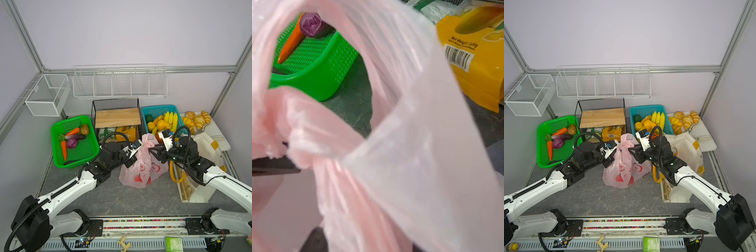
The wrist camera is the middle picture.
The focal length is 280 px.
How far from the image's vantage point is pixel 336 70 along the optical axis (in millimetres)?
465

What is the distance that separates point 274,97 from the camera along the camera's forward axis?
0.089 m

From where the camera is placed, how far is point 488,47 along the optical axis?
12.41 inches

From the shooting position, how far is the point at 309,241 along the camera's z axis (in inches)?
3.32

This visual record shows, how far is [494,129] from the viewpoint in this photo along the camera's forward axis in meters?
0.362

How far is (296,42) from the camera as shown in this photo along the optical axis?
606 millimetres

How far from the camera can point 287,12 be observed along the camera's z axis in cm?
7.5
